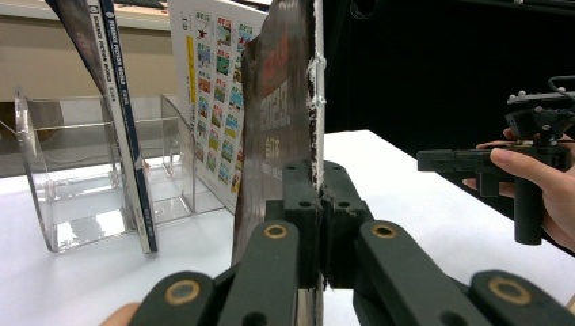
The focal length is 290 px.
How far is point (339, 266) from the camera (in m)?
0.08
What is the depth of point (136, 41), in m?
1.39
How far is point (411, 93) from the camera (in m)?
1.36
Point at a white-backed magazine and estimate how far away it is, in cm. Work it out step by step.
Location: (117, 94)
Opposite edges: (114, 127), (135, 123)
Apparent size = sqrt((135 - 114)^2 + (127 - 123)^2) = 21 px
True size: about 1.7 cm
Depth = focal length * true size / apparent size = 290 * 1.7 / 21 = 23.5 cm
